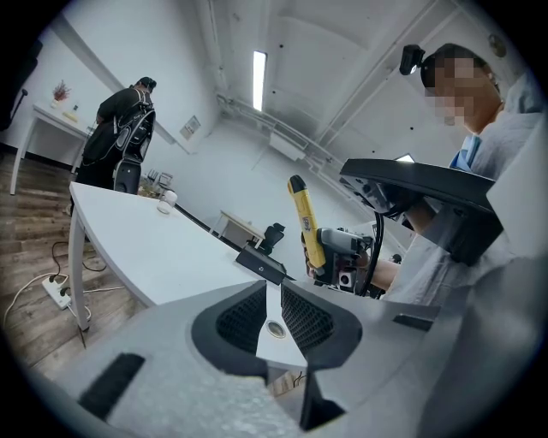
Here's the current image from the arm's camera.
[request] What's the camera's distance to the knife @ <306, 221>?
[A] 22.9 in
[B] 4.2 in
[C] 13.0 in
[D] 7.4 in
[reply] D
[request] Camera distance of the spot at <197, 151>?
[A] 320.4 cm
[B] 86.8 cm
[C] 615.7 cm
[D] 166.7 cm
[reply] A
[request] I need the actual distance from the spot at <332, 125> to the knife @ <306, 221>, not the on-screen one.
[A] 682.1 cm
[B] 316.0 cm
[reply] B
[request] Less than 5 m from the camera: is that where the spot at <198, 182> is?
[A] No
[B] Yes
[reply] B
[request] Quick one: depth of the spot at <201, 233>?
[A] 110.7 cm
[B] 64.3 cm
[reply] B
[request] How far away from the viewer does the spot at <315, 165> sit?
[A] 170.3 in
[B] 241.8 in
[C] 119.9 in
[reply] C
